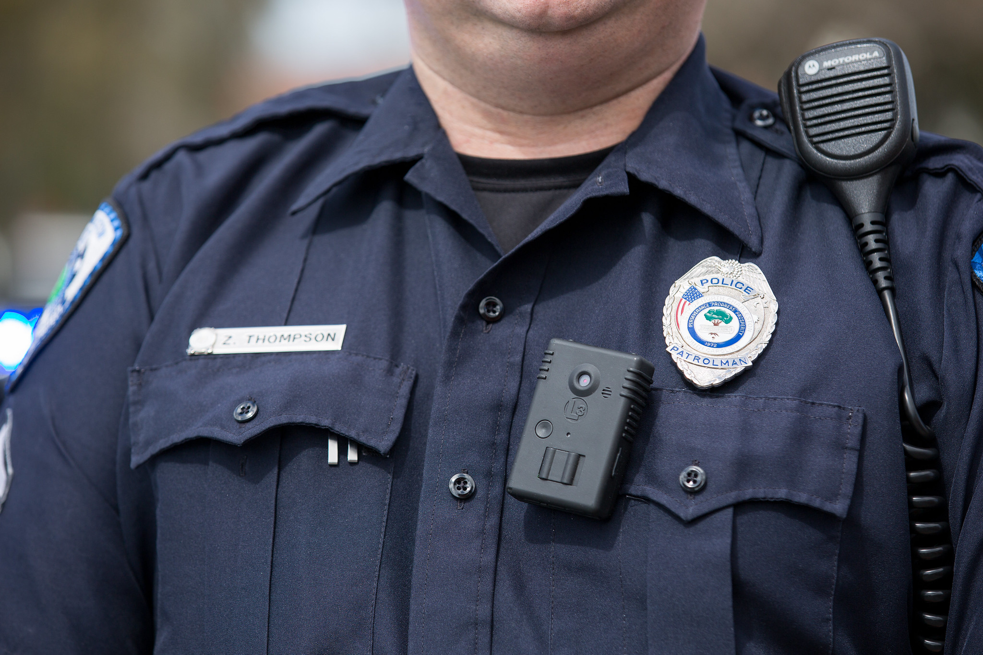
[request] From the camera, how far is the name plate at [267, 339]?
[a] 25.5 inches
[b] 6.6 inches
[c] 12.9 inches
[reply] [a]
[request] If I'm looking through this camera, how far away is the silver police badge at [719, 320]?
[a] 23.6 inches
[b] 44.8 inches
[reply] [a]
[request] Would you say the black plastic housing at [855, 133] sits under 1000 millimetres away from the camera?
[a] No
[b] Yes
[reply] [b]
